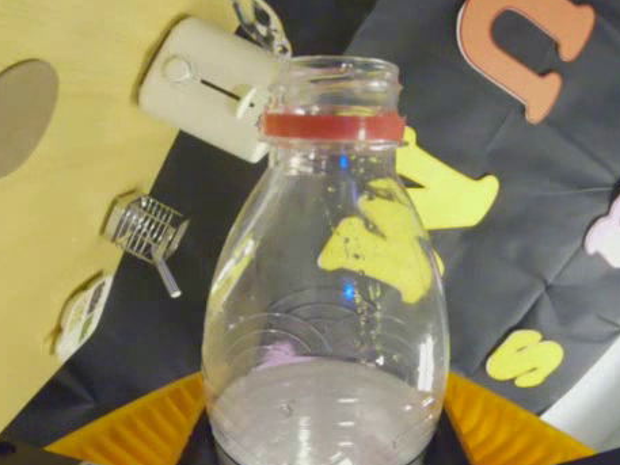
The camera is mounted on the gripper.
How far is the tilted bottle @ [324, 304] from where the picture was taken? 0.087 m
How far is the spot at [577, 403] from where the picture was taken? 1.373 m
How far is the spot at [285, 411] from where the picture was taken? 0.089 m
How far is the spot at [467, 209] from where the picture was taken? 0.900 m
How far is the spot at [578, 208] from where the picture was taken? 0.933 m
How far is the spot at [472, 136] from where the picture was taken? 0.826 m
